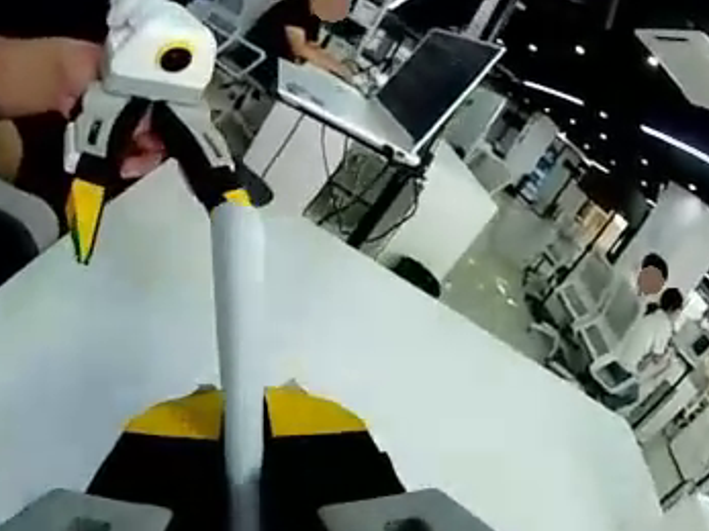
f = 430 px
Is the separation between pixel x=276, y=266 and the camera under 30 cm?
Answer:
nope
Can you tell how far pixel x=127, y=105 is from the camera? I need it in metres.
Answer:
0.253 m
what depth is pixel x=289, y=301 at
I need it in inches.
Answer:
17.9 in
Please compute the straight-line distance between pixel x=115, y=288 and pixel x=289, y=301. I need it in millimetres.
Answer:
190 mm
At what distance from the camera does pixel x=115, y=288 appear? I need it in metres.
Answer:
0.312 m
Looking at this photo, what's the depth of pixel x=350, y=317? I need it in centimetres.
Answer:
50.6 cm
